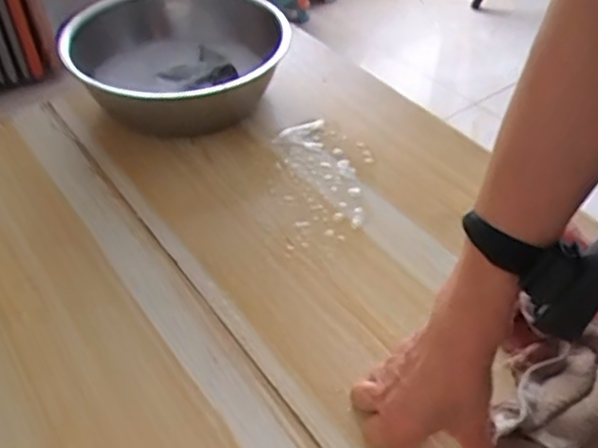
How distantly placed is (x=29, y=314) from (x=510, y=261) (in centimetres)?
43.7

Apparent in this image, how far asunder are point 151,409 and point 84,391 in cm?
5.9

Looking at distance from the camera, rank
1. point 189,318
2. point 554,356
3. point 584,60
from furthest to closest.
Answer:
point 189,318 > point 554,356 > point 584,60

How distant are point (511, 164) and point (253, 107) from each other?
0.483 metres

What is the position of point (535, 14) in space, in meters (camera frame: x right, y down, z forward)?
(0.924, -0.817, 2.410)

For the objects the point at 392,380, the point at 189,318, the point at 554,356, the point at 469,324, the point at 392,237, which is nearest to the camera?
the point at 469,324

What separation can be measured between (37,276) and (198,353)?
19.6 cm

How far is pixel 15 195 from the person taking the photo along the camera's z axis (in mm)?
707

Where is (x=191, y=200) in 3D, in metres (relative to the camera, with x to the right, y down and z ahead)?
(-0.121, -0.026, 0.689)

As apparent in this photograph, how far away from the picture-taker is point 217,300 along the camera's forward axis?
0.589 meters

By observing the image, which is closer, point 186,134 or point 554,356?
point 554,356

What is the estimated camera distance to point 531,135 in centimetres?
34.7

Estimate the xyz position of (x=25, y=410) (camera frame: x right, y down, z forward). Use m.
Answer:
(-0.223, 0.152, 0.498)

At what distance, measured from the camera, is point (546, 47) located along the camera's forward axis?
1.082 ft

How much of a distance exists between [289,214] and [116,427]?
0.283 m

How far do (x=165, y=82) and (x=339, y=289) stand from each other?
39.9 centimetres

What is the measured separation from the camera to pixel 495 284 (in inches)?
15.15

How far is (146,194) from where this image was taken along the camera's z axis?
693mm

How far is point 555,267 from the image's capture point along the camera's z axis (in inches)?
14.43

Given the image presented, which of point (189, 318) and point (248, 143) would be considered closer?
point (189, 318)

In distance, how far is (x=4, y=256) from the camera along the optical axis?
0.622m

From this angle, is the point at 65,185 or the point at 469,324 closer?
the point at 469,324

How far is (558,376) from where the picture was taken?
19.84 inches
